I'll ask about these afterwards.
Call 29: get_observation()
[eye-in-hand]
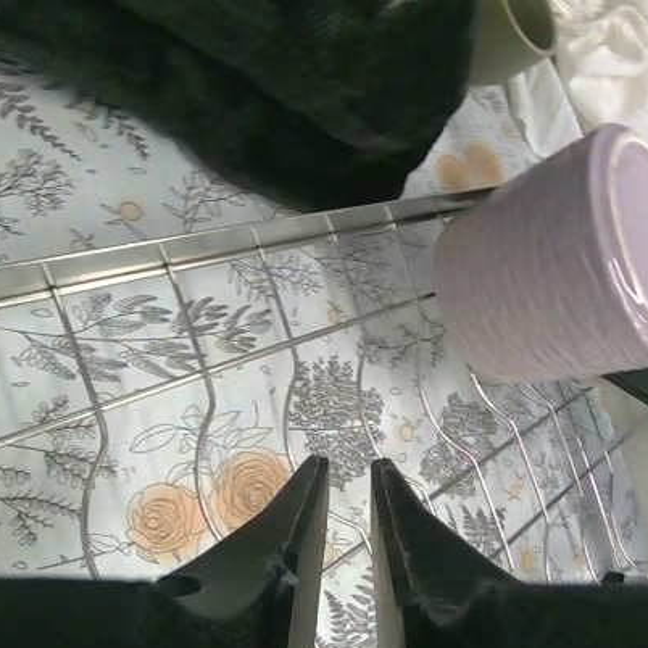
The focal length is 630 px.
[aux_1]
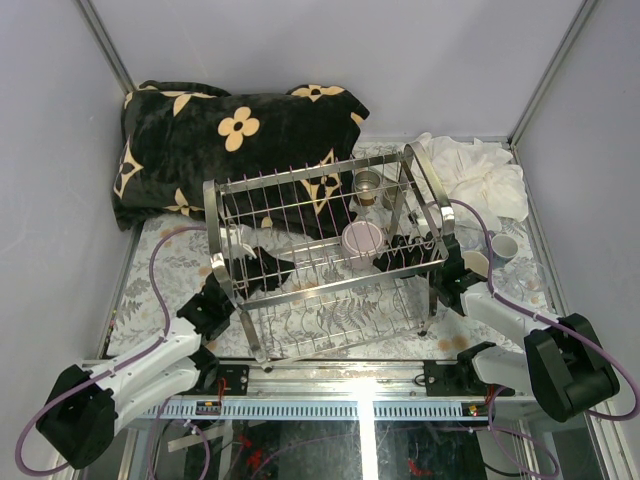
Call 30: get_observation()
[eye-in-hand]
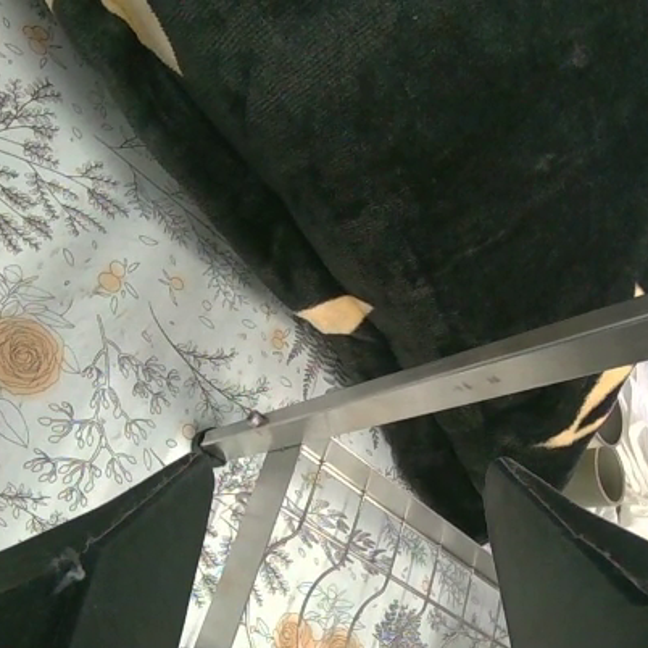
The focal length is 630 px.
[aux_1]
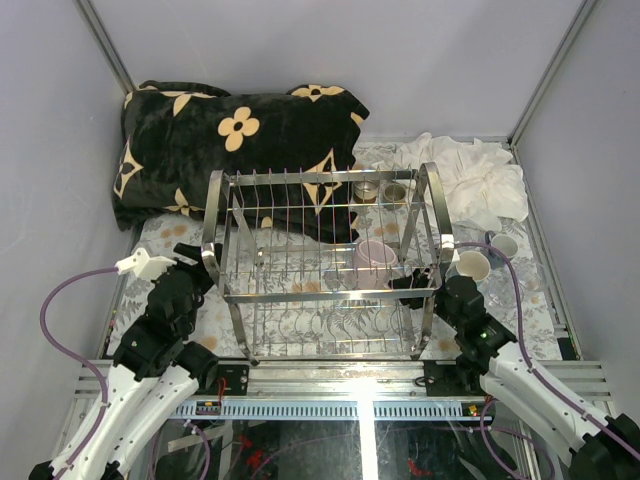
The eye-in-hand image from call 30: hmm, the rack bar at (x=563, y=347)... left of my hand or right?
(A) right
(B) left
A
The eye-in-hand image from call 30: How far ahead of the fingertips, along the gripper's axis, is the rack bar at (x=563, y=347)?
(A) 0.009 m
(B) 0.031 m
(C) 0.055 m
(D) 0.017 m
C
